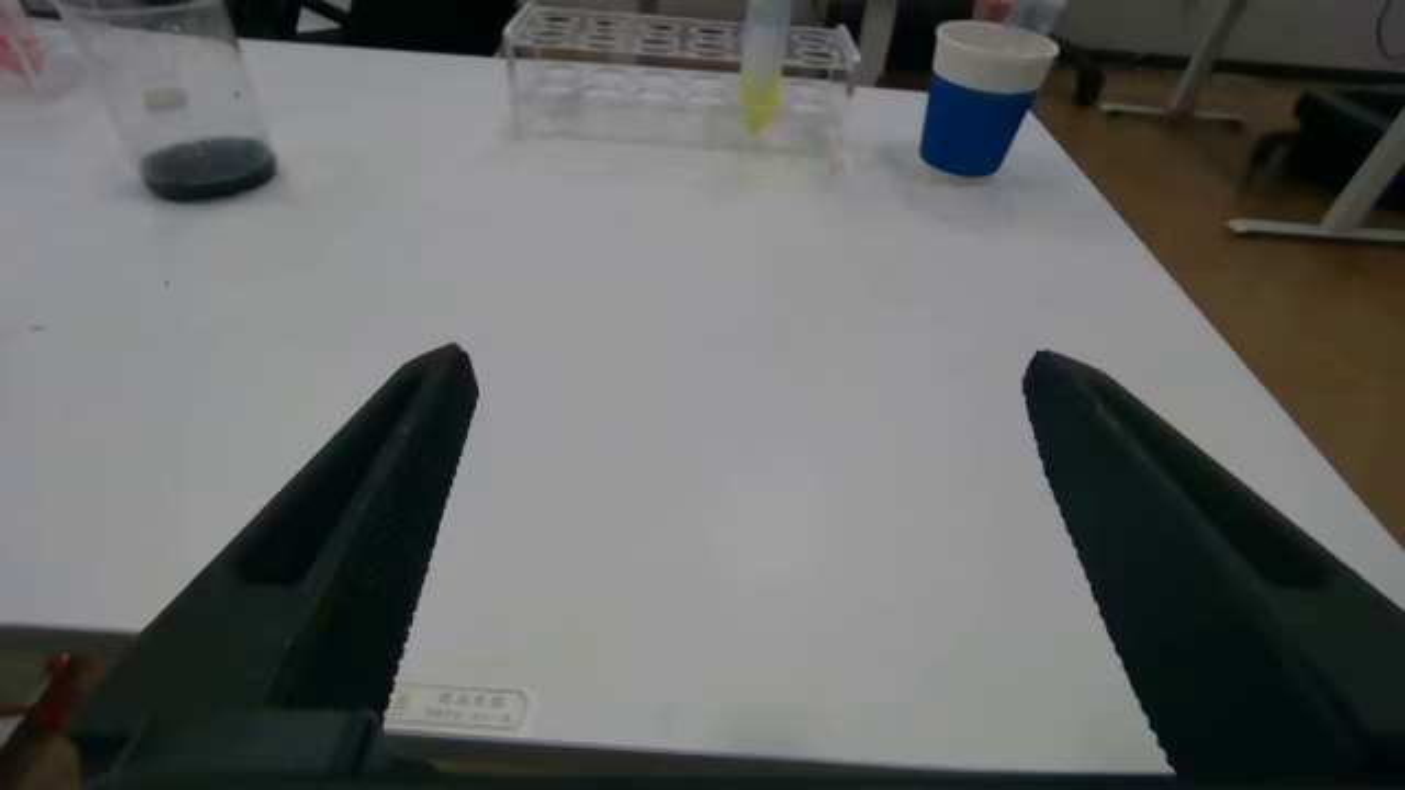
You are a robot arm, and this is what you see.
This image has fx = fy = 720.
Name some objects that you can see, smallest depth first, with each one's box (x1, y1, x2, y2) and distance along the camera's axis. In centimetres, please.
clear plastic beaker: [55, 0, 277, 202], 37.5 cm
blue and white cup: [920, 22, 1058, 178], 44.8 cm
clear test tube rack: [503, 2, 861, 162], 54.2 cm

